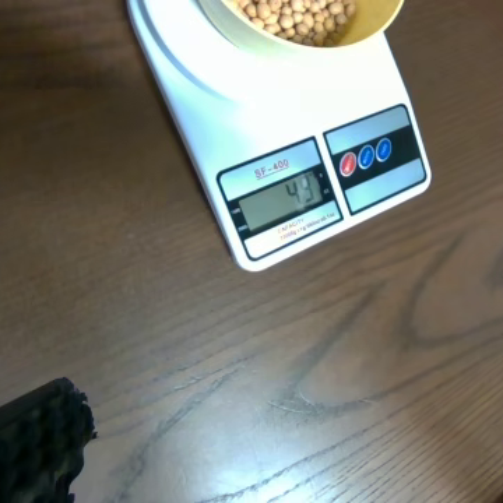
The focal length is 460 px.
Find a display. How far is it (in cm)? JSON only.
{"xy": [282, 200], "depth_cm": 27.4}
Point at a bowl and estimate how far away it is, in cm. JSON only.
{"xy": [259, 39], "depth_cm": 21.3}
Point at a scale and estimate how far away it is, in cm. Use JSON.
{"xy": [298, 130], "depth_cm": 27.4}
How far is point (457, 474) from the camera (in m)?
0.334
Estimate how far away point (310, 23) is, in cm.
24.9
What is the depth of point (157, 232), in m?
0.262
